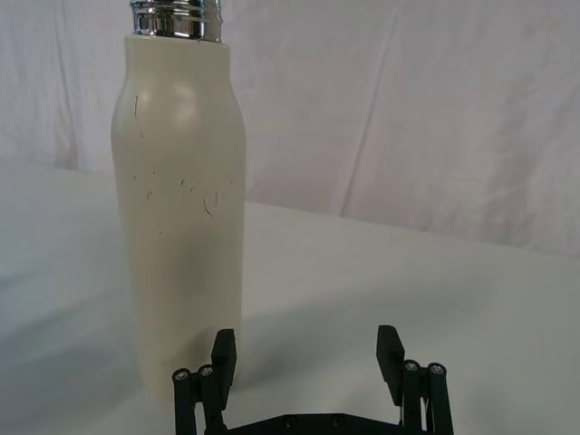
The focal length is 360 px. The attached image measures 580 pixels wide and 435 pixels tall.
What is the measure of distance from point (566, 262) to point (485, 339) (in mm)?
242

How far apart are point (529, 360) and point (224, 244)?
260 mm

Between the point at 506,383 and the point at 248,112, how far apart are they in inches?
18.32

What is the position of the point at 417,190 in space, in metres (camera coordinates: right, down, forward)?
(0.184, -0.048, 0.527)

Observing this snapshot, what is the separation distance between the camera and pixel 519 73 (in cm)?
44.8

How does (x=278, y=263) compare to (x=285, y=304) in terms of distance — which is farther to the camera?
(x=278, y=263)

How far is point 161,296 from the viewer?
184 mm

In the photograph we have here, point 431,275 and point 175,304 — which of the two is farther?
point 431,275

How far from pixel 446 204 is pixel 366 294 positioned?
0.26 m

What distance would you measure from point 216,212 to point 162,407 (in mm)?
132

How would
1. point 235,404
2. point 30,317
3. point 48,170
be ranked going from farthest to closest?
point 48,170, point 30,317, point 235,404

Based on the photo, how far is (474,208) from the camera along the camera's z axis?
519 mm

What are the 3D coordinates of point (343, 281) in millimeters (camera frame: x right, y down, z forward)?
(51, 59, 365)

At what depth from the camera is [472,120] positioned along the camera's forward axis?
1.568ft

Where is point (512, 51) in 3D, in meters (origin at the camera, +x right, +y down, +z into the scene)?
(0.274, -0.215, 0.441)

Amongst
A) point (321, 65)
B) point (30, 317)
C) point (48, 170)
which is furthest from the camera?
point (48, 170)

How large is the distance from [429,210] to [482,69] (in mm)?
200

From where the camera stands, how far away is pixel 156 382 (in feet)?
0.70

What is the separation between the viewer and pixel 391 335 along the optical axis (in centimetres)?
16.4

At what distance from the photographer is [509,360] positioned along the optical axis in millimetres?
277

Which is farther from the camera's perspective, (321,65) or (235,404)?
(321,65)

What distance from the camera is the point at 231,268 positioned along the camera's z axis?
0.20m

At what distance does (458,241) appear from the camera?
48.2 cm
